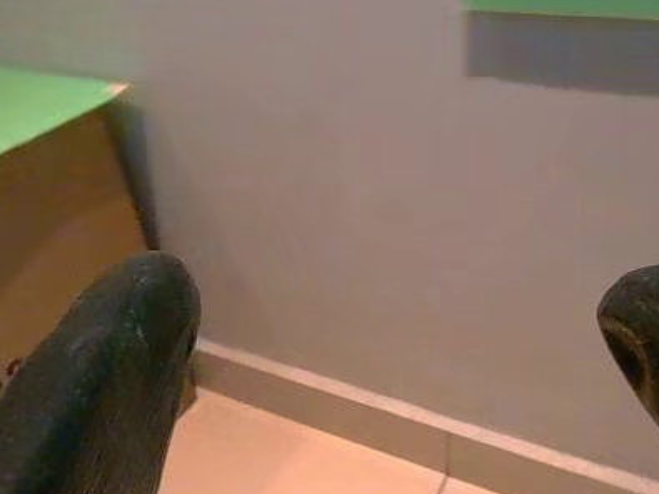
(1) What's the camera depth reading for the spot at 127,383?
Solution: 7cm.
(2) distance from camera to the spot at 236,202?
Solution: 84cm.
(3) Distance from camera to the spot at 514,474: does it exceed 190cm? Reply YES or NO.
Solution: NO.
